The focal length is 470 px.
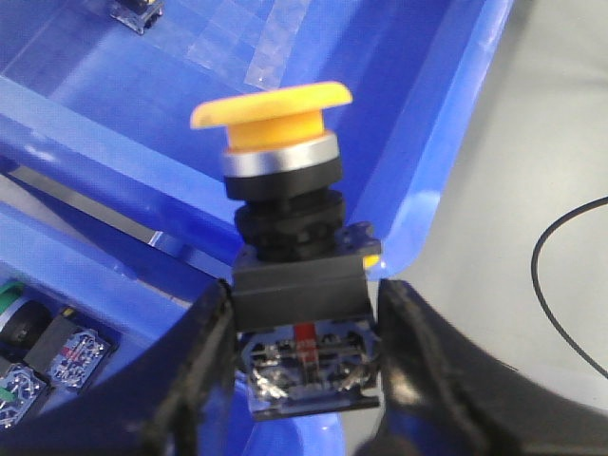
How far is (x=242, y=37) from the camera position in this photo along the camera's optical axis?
395 millimetres

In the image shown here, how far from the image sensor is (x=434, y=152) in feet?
0.71

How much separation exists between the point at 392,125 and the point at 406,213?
20.4cm

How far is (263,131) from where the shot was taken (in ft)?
0.36

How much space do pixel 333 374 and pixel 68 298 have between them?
0.351ft

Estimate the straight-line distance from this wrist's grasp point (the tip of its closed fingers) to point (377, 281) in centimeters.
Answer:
8.3

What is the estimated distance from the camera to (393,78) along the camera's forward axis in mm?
411

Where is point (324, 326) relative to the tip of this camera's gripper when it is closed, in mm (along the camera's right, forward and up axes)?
(5, -2, 4)

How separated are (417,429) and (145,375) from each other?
4.7 centimetres

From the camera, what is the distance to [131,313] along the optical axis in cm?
16.5

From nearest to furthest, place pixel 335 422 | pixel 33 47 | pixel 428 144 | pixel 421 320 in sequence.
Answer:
pixel 421 320 < pixel 335 422 < pixel 428 144 < pixel 33 47

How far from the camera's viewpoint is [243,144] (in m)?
0.11

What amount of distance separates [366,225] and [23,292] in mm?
232

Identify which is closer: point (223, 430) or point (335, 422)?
point (223, 430)

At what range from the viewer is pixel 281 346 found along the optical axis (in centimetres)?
11.4

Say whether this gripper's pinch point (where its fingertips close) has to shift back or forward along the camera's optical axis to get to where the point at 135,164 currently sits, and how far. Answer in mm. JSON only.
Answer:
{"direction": "forward", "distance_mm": 64}

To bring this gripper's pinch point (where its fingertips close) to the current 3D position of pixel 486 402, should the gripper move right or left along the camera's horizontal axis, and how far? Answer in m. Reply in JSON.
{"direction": "right", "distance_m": 0.025}

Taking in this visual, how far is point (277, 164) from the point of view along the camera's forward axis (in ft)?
0.35

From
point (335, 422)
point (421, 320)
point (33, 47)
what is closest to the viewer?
point (421, 320)

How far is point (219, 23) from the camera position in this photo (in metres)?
0.40

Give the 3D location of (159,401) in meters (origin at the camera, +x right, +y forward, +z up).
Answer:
(-0.020, 0.064, -0.026)

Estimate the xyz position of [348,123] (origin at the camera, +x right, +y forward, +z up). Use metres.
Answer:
(0.036, 0.389, 0.071)

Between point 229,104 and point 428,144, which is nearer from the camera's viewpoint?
point 229,104

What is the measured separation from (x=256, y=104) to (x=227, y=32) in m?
0.32

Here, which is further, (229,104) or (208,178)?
(208,178)

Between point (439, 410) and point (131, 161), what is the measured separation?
0.488 feet

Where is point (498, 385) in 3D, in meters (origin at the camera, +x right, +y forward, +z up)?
(0.028, 0.069, -0.026)
